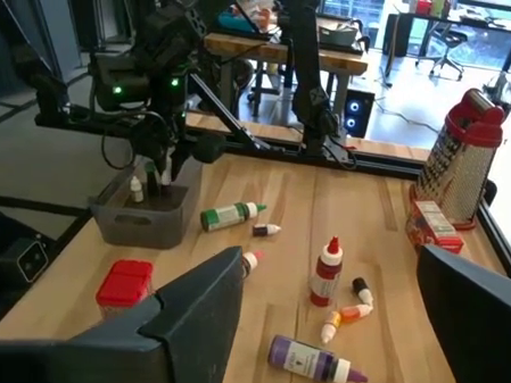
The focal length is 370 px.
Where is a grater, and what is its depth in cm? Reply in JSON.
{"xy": [456, 153], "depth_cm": 66.3}
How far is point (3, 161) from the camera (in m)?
2.20
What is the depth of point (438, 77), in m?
4.70
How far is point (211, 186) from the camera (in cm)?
74.3
